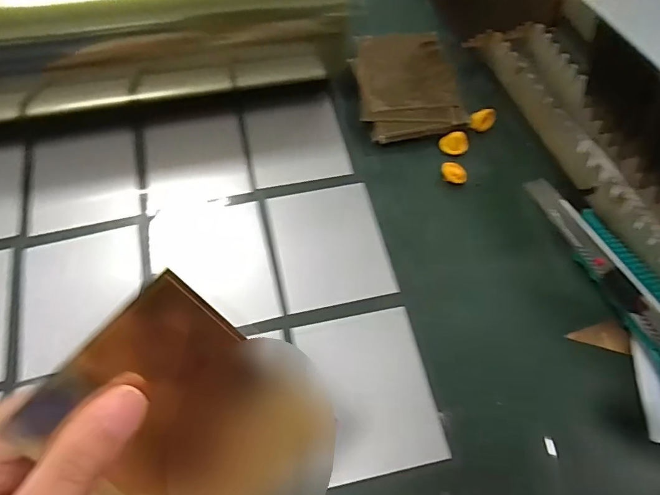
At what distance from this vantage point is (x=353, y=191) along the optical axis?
36.3cm

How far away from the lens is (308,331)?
30.7cm

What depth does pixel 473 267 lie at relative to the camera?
13.10 inches

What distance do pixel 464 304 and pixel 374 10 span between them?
32.9 centimetres

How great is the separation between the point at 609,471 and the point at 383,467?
0.138 m

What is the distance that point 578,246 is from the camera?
329mm

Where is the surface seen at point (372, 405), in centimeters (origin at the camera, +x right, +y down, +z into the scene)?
(2.7, 10.1, 28.6)

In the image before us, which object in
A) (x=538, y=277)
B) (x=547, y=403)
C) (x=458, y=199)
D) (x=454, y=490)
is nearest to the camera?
(x=454, y=490)

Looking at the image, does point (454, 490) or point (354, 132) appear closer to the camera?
point (454, 490)

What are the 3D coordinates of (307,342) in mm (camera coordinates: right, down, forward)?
(-15, 65, 303)

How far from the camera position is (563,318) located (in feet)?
1.038

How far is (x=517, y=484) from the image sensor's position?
26.7 centimetres

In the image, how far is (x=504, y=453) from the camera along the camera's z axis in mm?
276

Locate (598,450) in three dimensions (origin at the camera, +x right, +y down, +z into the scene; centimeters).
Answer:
(16.6, 12.6, 27.6)

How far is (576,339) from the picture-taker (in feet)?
1.012

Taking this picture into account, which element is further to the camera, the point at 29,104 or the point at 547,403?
the point at 29,104

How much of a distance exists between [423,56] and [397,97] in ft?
0.238

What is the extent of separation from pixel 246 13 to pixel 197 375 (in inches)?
12.68

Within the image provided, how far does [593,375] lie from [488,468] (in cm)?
9.7

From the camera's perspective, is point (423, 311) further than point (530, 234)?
No

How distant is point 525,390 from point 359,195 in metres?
0.184

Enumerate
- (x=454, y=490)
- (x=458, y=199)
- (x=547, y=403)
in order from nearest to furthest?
1. (x=454, y=490)
2. (x=547, y=403)
3. (x=458, y=199)

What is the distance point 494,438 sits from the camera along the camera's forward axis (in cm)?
28.1
